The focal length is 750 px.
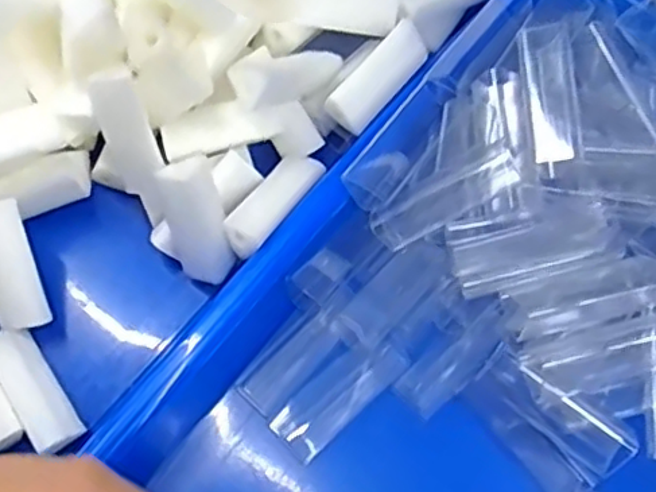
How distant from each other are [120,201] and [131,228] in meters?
0.012

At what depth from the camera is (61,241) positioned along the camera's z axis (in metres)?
0.295

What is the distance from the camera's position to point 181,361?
0.256m

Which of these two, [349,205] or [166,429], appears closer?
[166,429]

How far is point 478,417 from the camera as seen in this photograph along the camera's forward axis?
0.912ft

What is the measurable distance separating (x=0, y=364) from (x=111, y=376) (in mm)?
38

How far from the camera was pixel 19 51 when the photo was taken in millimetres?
272

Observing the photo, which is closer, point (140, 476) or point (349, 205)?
point (140, 476)

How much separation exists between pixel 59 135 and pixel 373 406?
0.152 metres

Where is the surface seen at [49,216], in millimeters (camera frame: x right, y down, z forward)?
(-110, -12, 292)

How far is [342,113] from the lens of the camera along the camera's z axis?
29.0 centimetres

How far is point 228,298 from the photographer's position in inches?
10.38

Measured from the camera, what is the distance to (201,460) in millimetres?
269

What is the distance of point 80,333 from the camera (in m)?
0.289

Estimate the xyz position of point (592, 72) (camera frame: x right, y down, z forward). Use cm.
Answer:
(10.4, -6.9, 29.9)

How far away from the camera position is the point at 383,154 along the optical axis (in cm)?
28.4

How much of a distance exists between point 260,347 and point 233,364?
0.50 inches

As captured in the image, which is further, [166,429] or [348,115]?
[348,115]

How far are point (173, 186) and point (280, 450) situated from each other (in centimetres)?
10.4

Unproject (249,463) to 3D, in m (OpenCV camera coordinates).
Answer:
(-0.028, 0.079, 0.271)

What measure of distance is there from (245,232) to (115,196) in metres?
0.062
